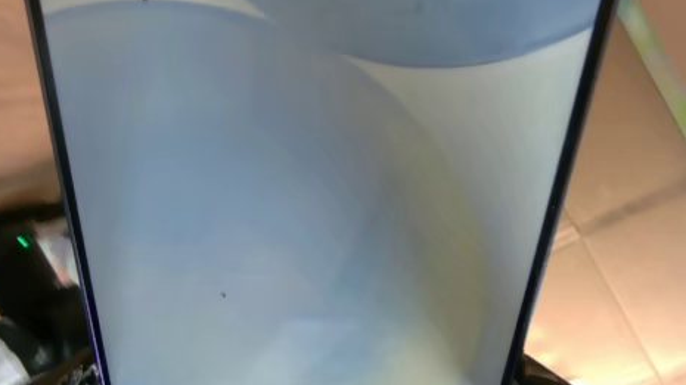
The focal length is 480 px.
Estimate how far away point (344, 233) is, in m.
0.074
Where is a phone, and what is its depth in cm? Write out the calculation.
Position in the image: (316, 90)
Endpoints: (65, 202), (561, 202)
Apparent size = 561 - 65 = 496 px
Physical size ≈ 7.5 cm
Distance from the camera = focal length × physical size / apparent size = 480 × 7.5 / 496 = 7.3 cm
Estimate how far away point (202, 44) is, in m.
0.065
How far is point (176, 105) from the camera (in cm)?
6.8
